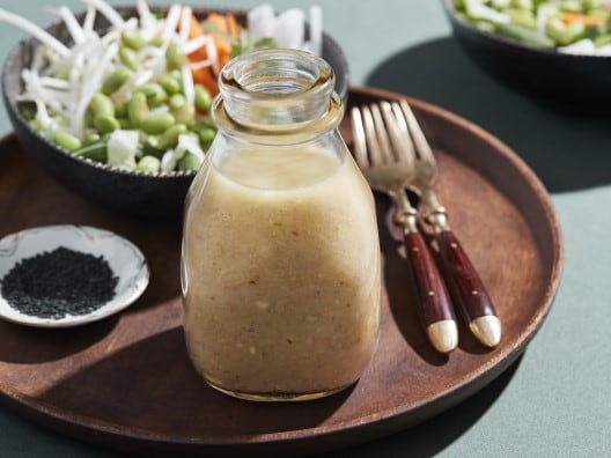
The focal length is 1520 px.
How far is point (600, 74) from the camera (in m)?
0.820
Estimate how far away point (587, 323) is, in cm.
71.1
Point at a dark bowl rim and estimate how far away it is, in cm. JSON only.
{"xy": [112, 168], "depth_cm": 70.9}
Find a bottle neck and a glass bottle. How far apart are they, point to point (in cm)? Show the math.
Bottle neck: at (277, 94), depth ≈ 58.9 cm
Glass bottle: at (279, 237), depth ≈ 59.8 cm
Gap across the image ≈ 5.6 cm
Depth gap = 59.8 − 58.9 = 0.9 cm
Straight-line distance = √(gap across the image² + depth gap²) = √(5.6² + 0.9²) = 5.7 cm
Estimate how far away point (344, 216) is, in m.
0.605
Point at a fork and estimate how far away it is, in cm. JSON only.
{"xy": [394, 184], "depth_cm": 77.4}
